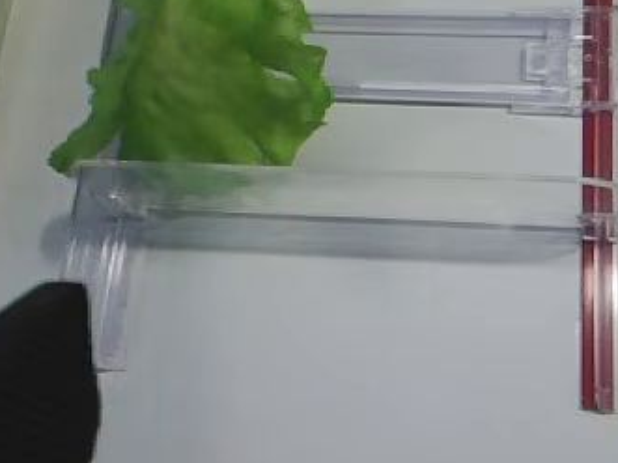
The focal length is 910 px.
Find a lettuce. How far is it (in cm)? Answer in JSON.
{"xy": [213, 81], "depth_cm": 28.9}
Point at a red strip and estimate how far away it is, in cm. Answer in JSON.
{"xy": [600, 133], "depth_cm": 31.6}
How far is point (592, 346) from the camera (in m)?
0.293
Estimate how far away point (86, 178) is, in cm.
33.6
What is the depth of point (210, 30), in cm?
27.6
